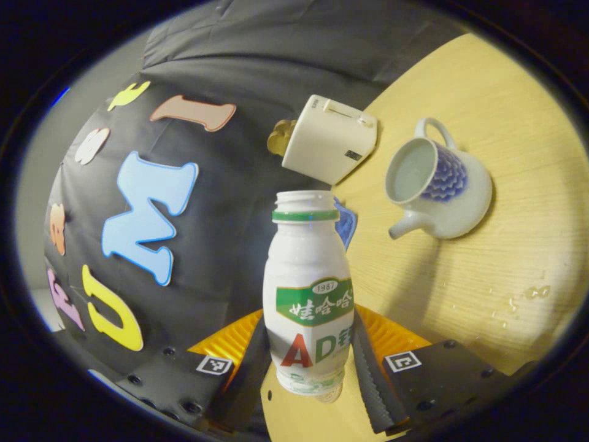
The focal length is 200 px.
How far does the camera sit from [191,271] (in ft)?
1.589

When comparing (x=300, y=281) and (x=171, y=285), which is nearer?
(x=300, y=281)

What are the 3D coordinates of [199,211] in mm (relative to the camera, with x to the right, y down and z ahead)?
(-266, -31, 506)

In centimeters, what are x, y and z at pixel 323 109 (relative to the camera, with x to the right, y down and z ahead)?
(5.2, -24.9, 32.9)

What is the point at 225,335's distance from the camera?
0.091m

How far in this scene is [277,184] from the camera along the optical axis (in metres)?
0.569

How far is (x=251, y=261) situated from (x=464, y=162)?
0.527 meters

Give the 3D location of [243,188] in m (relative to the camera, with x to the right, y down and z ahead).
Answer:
(-0.146, -0.103, 0.543)

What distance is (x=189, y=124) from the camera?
1.700 ft

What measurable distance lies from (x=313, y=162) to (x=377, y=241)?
0.293m

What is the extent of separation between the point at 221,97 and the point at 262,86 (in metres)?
0.164

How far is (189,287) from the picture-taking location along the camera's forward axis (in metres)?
0.478

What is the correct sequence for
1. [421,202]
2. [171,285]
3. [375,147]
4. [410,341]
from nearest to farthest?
1. [410,341]
2. [421,202]
3. [375,147]
4. [171,285]

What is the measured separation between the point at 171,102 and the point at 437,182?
2.799 ft

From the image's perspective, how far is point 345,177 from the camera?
511mm

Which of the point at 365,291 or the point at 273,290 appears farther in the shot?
the point at 365,291

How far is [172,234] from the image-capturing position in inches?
18.86

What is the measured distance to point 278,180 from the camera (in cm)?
57.2

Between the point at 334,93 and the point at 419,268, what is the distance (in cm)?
73.3

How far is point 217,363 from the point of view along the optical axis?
0.058 meters

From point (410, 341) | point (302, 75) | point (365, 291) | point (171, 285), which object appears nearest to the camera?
point (410, 341)

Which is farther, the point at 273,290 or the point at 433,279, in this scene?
the point at 433,279

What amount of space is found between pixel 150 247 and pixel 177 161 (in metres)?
0.297
